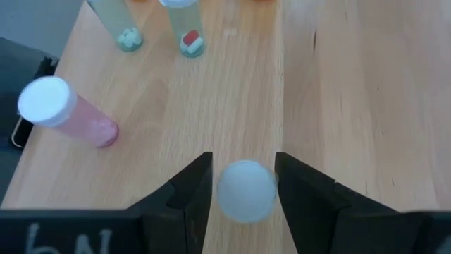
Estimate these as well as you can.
Prompt: If a robot told to pick up whichever of the pink bottle at (66,116) or the white-capped bottle at (246,191) is on the right grabbed the wrong one, which did it grab?
Options: the pink bottle | the white-capped bottle
Response: the pink bottle

Prompt: Which side of the pink bottle at (66,116) is the inner side, facing the white-capped bottle at (246,191), in the image, right or left?
Options: right | left
Response: right

Prompt: A curtain is lowered over the photo from its top edge. Which of the pink bottle at (66,116) or the white-capped bottle at (246,191) gets covered first?
Options: the white-capped bottle | the pink bottle
Response: the pink bottle

